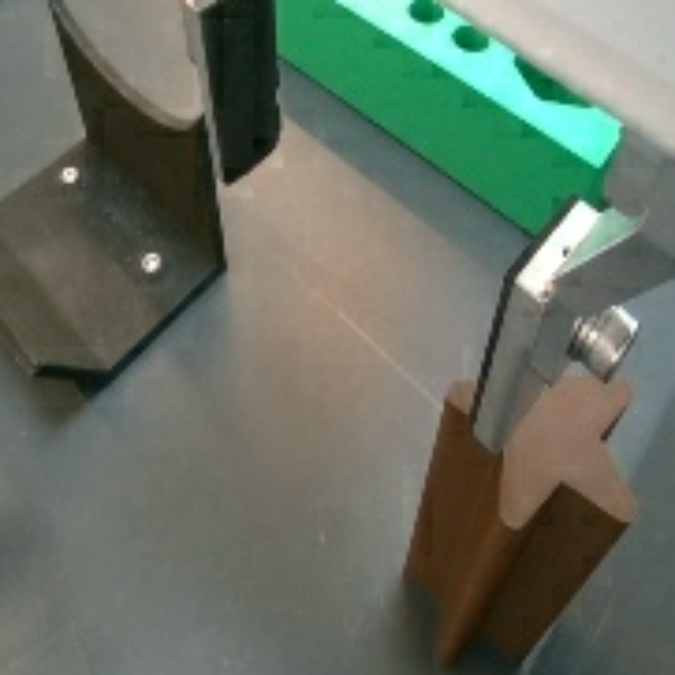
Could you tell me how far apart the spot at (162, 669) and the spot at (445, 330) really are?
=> 0.179 metres
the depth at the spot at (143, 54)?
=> 0.410 metres
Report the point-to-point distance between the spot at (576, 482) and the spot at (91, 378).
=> 0.215 metres
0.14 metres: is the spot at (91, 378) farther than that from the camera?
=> yes
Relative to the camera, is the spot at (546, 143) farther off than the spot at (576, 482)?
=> yes
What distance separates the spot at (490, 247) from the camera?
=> 0.331 metres
